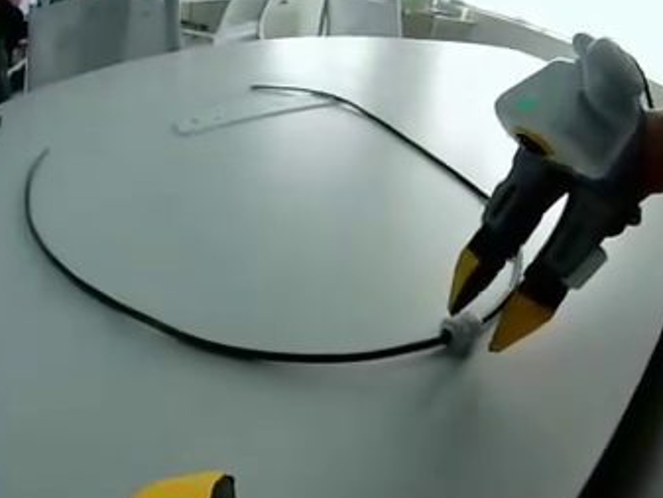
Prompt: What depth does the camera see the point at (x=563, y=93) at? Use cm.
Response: 17.9 cm

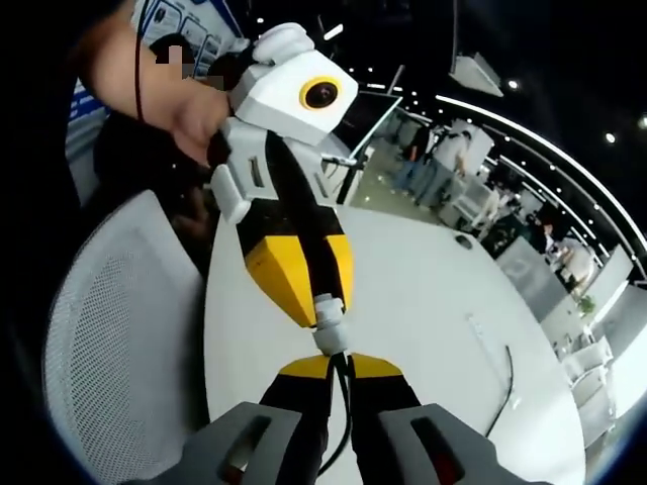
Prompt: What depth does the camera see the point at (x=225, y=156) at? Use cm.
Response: 10.1 cm

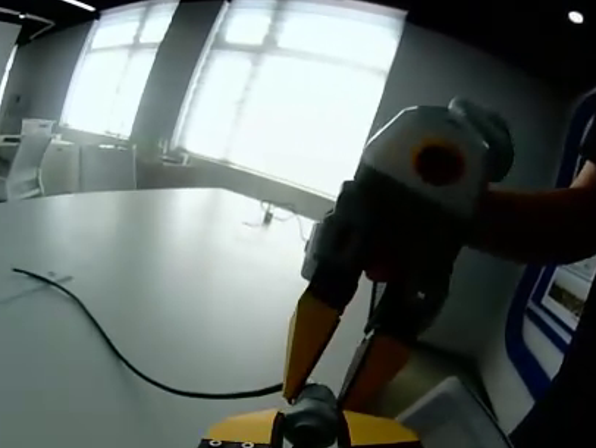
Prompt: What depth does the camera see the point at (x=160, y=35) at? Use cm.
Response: 291.0 cm

